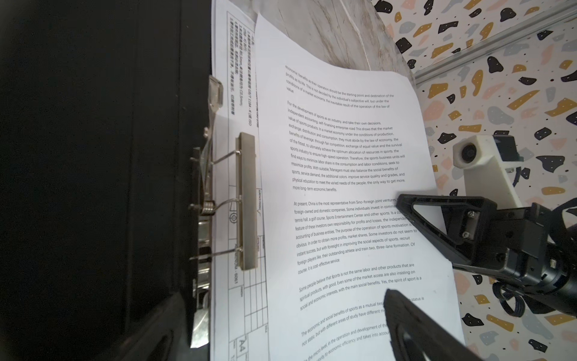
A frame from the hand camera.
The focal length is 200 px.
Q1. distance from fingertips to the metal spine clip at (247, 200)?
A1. About 5.1cm.

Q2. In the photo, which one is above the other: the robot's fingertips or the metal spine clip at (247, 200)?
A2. The metal spine clip at (247, 200).

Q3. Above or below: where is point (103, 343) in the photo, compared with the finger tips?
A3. Below.

